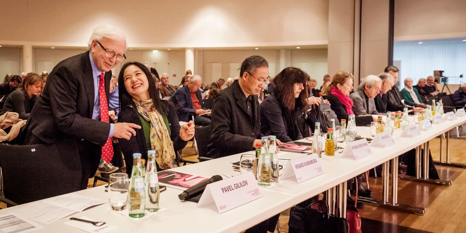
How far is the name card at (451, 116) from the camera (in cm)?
534.4
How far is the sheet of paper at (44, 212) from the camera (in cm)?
142.2
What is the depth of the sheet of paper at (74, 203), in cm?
155.1
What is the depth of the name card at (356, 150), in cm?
257.4
